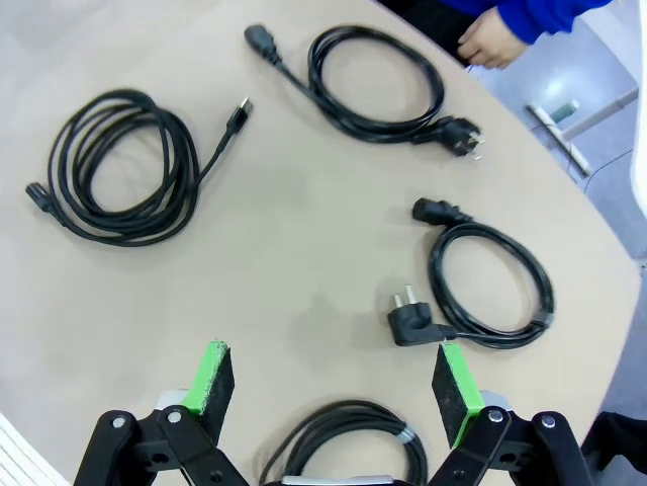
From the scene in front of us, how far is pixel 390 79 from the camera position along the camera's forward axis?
0.344 meters

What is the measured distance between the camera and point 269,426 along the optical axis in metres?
0.274

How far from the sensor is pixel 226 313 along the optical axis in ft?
0.928

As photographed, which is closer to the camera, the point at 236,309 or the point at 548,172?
the point at 236,309

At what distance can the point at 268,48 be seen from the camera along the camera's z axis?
31.1 cm

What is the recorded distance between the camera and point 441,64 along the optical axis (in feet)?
1.186

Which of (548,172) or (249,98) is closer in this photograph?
(249,98)

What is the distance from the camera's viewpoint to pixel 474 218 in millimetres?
337

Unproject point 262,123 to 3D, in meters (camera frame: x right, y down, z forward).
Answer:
(-0.055, -0.115, 0.312)

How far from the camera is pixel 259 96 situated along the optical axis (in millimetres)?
315

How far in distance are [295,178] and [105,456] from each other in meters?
0.267

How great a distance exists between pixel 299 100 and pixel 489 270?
24.4 cm

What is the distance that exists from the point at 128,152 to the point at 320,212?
0.181 m

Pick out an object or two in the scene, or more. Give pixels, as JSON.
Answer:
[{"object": "cables", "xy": [111, 168]}]

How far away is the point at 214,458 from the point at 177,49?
364 mm

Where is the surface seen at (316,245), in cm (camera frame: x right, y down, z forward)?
(-0.6, -0.5, 30.4)

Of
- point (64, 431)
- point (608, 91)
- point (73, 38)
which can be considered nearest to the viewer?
point (64, 431)

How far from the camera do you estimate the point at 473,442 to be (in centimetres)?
7.9
